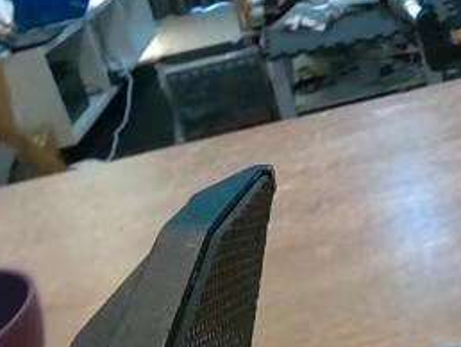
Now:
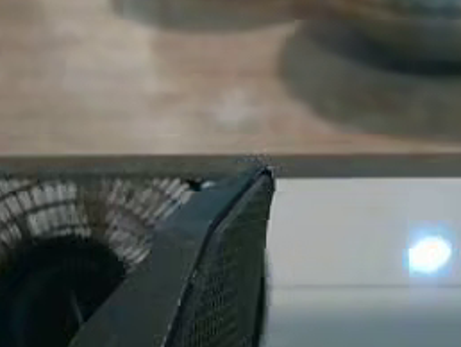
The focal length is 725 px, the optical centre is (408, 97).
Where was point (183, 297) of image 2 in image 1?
on the gripper
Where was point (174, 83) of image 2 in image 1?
out of view
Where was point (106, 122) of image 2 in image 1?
out of view
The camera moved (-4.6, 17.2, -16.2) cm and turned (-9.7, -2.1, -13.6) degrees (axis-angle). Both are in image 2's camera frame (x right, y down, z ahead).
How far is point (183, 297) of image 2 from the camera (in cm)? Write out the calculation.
In image 1: it moves with the camera, so can't triangulate
Depth by eye ≈ 7.4 cm
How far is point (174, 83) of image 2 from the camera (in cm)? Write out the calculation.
In image 1: out of view, so can't triangulate
Depth by eye ≈ 35.7 cm
